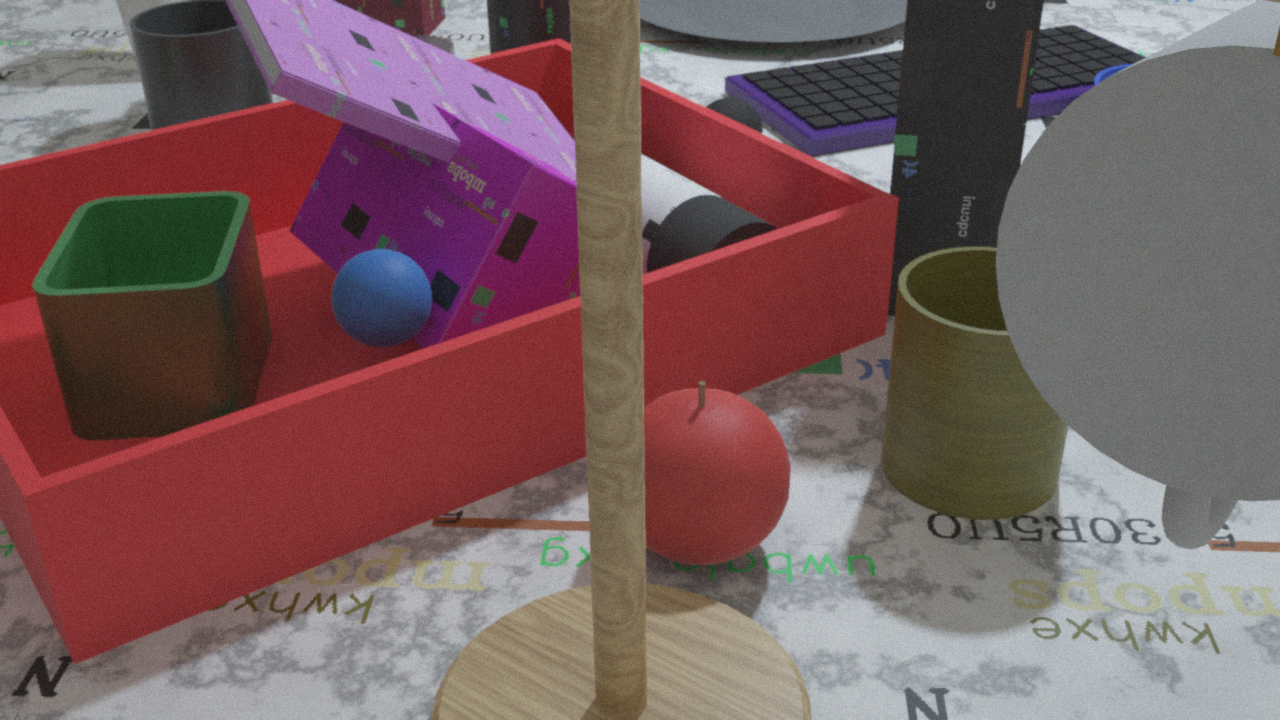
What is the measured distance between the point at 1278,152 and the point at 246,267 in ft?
1.60

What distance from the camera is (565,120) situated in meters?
0.87

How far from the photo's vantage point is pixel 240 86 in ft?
2.90

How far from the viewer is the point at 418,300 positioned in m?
0.58

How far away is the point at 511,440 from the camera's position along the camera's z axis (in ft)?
1.88

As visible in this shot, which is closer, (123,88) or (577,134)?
(577,134)

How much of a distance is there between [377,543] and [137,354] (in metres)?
0.14

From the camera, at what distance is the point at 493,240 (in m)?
0.59

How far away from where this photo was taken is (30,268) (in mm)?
721

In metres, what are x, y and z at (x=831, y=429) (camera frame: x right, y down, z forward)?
(0.086, 0.031, 0.618)

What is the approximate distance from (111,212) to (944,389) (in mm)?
399

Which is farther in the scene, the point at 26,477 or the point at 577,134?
the point at 26,477

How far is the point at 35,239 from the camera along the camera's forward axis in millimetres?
716

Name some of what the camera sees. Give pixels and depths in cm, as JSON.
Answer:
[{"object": "box", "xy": [450, 223], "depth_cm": 61.4}]

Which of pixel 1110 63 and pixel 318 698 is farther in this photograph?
pixel 1110 63

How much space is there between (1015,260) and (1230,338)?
45 mm

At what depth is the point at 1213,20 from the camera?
1.12 m

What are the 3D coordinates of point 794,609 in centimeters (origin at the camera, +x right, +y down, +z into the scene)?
(5.8, 9.3, 51.5)
